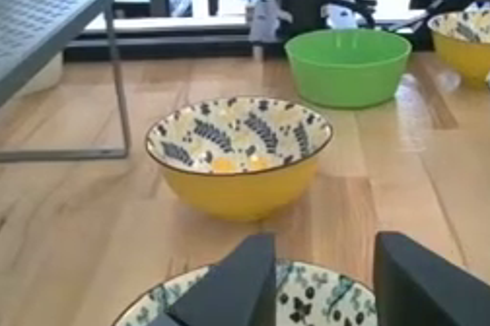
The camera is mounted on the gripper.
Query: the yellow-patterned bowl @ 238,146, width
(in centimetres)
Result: Best guess: 10.6cm.
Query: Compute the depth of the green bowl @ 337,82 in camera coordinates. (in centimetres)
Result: Roughly 56.5cm.
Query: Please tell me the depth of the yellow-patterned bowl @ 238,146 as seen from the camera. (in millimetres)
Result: About 464mm from the camera.
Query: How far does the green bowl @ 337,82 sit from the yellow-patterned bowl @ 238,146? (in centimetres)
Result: roughly 14.4cm
